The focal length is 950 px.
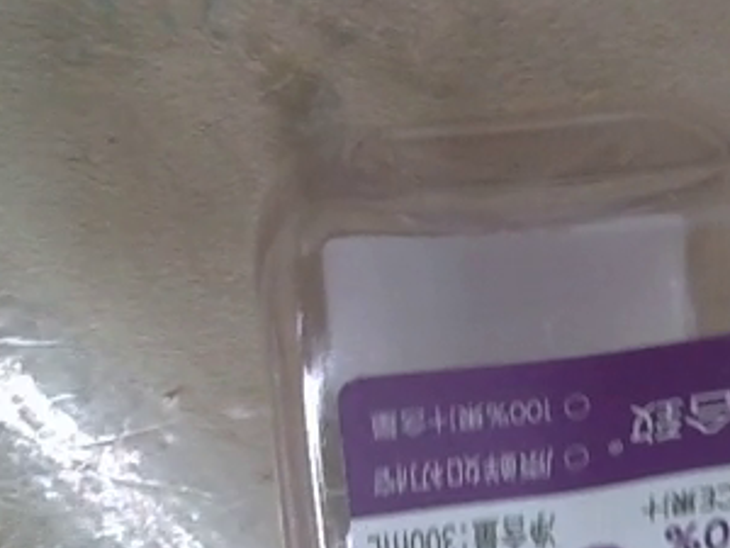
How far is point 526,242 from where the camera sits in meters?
0.10

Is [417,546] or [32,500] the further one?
[32,500]

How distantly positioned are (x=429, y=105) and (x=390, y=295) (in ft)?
0.14

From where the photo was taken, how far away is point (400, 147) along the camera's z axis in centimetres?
13.1

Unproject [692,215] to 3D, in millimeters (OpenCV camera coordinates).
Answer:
(35, -6, 100)

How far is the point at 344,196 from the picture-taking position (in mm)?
134

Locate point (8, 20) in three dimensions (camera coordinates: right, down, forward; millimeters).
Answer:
(-45, -32, 124)

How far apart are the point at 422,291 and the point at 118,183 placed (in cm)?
5.3

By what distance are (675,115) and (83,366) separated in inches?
3.64

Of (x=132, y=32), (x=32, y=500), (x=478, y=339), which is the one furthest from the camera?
(x=32, y=500)

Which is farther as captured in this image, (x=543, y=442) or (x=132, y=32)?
(x=132, y=32)

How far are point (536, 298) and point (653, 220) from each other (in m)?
0.02

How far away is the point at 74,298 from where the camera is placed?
0.450 ft

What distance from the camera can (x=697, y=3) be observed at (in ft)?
0.42

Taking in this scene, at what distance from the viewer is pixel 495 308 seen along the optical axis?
9.9cm

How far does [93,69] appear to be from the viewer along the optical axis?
0.415 feet

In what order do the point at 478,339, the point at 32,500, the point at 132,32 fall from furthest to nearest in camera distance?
the point at 32,500 → the point at 132,32 → the point at 478,339

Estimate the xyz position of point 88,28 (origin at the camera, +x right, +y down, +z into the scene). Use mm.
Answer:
(-35, -32, 125)

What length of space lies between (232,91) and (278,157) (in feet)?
0.04

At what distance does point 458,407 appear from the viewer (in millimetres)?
100

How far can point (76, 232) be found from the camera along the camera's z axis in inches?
5.27

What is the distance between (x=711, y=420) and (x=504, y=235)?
0.03 meters
